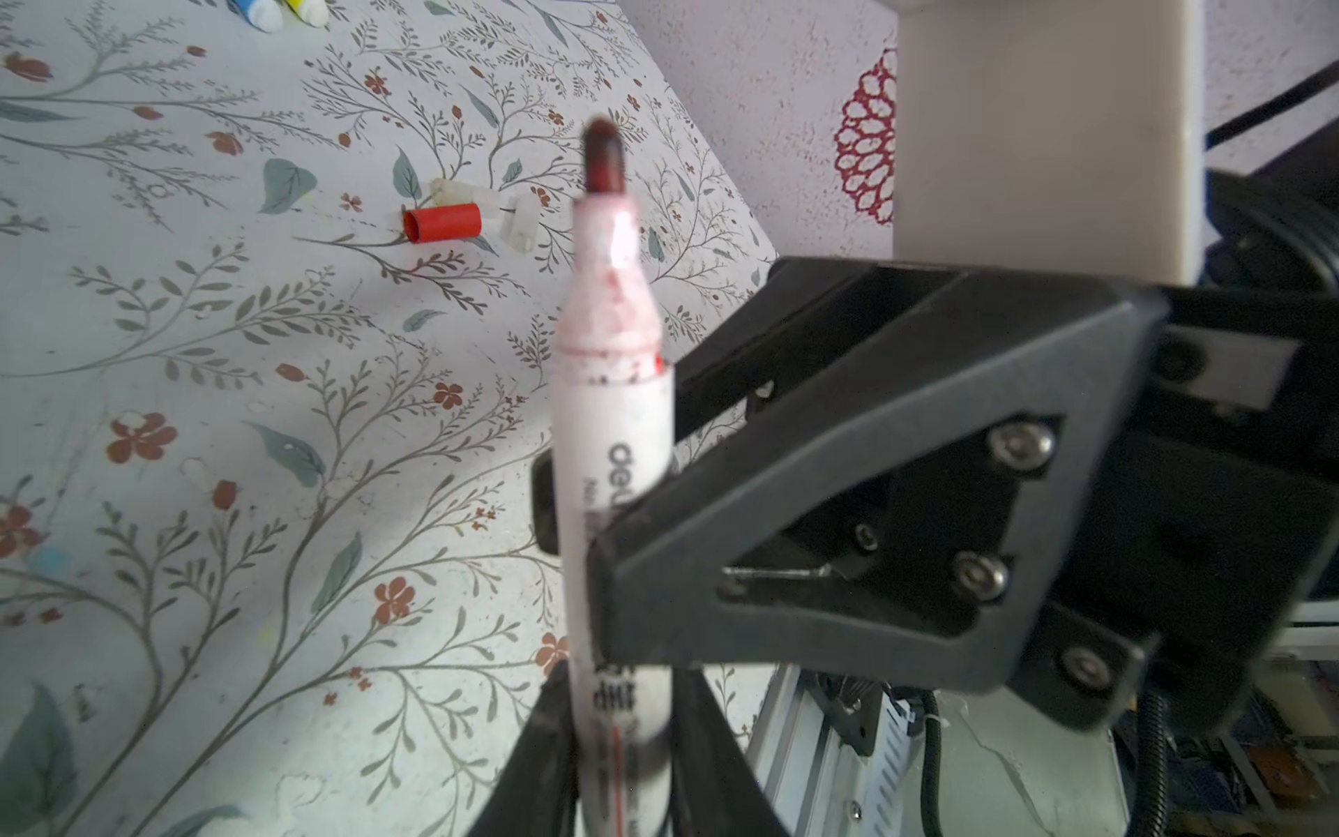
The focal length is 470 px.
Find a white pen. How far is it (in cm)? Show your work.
Position in the image: (609, 405)
Edges: (554, 477), (663, 477)
Size in pixels = 663 − 554 = 109 px
Physical size ≈ 1.4 cm
Distance from the camera = focal length × physical size / size in pixels = 470 × 1.4 / 109 = 6.0 cm
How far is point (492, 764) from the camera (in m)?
0.18
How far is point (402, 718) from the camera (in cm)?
17.1
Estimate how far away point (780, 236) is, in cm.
58.6
